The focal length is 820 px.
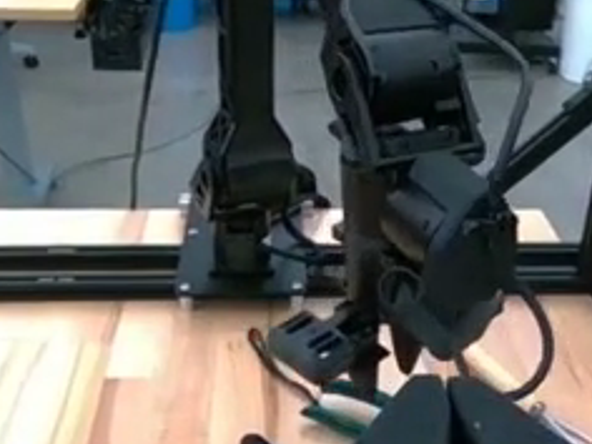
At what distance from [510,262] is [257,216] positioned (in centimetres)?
35.5

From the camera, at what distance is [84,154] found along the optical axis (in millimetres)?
3157

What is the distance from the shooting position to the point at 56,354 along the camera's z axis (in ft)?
2.402

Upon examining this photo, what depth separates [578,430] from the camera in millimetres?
647

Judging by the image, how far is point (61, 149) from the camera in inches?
125.86

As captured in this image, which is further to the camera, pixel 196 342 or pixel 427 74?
pixel 196 342

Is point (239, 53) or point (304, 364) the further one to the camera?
point (239, 53)

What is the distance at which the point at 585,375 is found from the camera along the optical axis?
71.1cm

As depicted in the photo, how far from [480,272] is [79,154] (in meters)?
2.851

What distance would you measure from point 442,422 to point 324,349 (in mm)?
456

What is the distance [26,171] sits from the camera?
2.906 metres

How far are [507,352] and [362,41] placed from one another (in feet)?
1.251

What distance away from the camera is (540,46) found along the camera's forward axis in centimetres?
426.9

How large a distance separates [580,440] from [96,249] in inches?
20.22

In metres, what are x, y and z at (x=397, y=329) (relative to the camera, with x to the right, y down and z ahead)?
(0.071, 0.075, 0.556)

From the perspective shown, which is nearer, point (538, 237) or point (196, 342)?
point (196, 342)

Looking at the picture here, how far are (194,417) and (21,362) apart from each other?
17.2 centimetres

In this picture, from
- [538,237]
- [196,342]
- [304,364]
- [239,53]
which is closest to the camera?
[304,364]

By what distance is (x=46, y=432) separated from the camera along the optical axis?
2.125ft

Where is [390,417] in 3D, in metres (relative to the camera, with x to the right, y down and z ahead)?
(0.011, 0.022, 0.089)

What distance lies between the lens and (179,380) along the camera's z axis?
0.704m

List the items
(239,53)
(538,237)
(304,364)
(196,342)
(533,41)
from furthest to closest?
(533,41) > (538,237) > (196,342) > (239,53) > (304,364)

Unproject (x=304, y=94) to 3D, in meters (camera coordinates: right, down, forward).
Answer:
(0.053, -0.600, 3.908)
